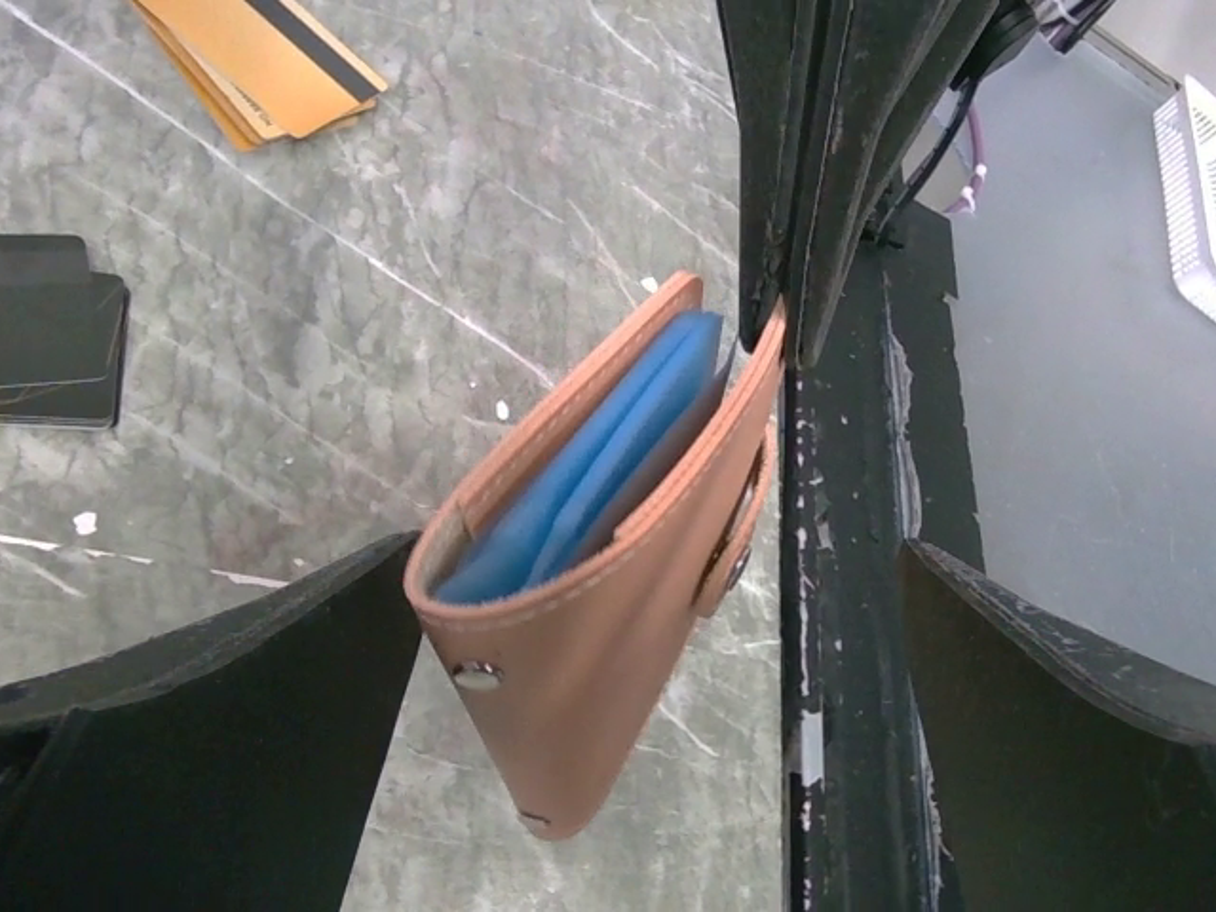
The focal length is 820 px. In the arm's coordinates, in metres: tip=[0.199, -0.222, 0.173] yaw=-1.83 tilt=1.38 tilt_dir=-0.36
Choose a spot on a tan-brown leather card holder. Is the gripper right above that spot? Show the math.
Tan-brown leather card holder: at (557, 656)
Where the gripper would land: (659, 557)
Gap right in the image ~ -0.026 m
Gap up in the image ~ -0.027 m
Image right, in the arm's axes = (cos(yaw), sin(yaw)) = (cos(-1.83), sin(-1.83)) = (-0.256, -0.967)
Image up, in the arm's axes = (-sin(yaw), cos(yaw)) = (0.967, -0.256)
Move = gap right * image right + gap up * image up = -0.026 * (-0.256, -0.967) + (-0.027) * (0.967, -0.256) = (-0.019, 0.032) m
Goal = tip + move = (0.199, -0.222) + (-0.019, 0.032) = (0.180, -0.190) m
Distance to move = sqrt((-0.019)**2 + 0.032**2) = 0.037 m
Lined up (within 0.02 m)? 0.037 >= 0.02, so no
